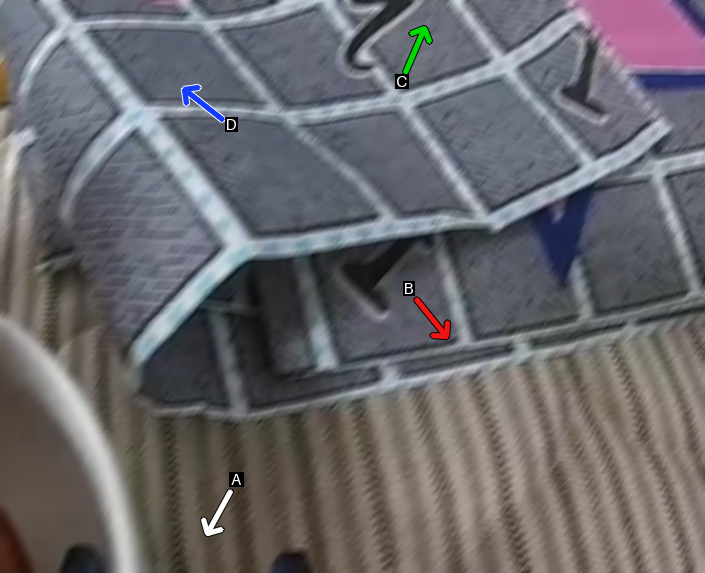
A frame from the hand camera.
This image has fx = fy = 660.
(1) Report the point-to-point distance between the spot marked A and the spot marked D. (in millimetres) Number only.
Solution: 102
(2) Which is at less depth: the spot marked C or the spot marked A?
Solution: spot marked A
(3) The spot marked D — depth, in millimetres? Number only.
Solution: 141
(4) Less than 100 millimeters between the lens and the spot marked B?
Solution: no
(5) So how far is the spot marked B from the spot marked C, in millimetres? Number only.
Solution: 93
